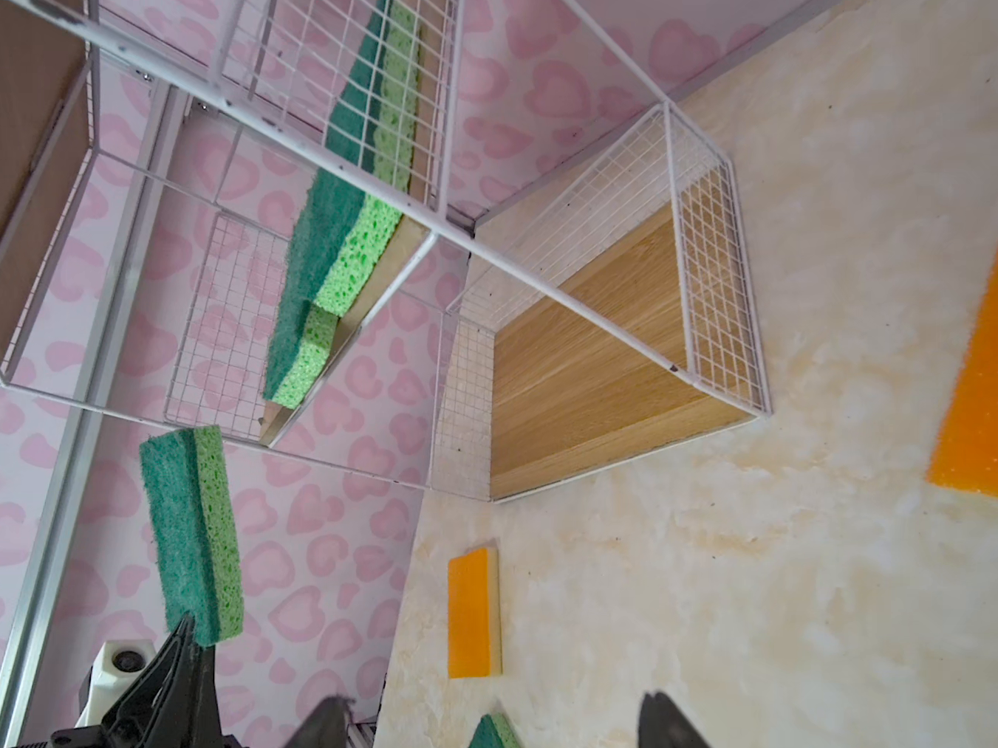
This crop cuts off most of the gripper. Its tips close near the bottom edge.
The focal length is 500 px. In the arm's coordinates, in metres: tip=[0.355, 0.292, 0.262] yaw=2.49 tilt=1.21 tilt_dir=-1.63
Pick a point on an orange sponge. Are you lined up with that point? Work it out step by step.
Orange sponge: at (476, 651)
Spot straight below the gripper: (944, 695)
Offset right in the image ≈ -0.355 m
Offset up in the image ≈ 0.032 m
Image right, in the arm's axes = (cos(yaw), sin(yaw)) = (cos(2.49), sin(2.49)) = (-0.795, 0.606)
Image up, in the arm's axes = (-sin(yaw), cos(yaw)) = (-0.606, -0.795)
Move = offset right × image right + offset up × image up = -0.355 × (-0.795, 0.606) + 0.032 × (-0.606, -0.795) = (0.263, -0.241) m
Goal = tip + move = (0.355, 0.292) + (0.263, -0.241) = (0.618, 0.051) m
Distance to move = √(0.263² + (-0.241)²) = 0.357 m
Lined up (within 0.02 m)? 0.357 ≥ 0.02, so no
